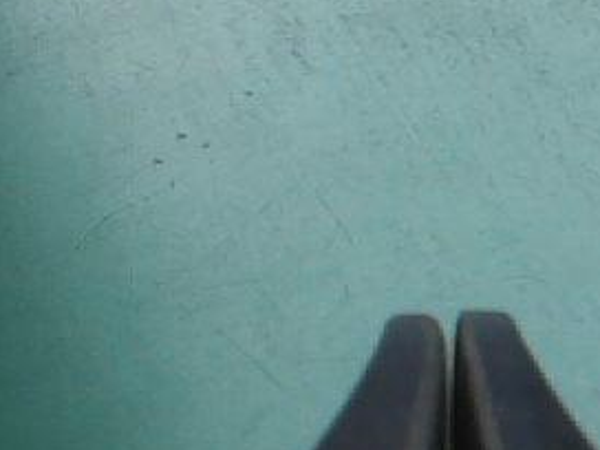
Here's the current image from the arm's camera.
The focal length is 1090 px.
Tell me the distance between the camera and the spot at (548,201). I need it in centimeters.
About 35.5cm

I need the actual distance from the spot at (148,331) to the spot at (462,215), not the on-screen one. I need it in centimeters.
About 10.4cm

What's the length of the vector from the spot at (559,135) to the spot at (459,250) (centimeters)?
About 6.3cm

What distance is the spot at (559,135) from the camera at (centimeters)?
About 37.4cm

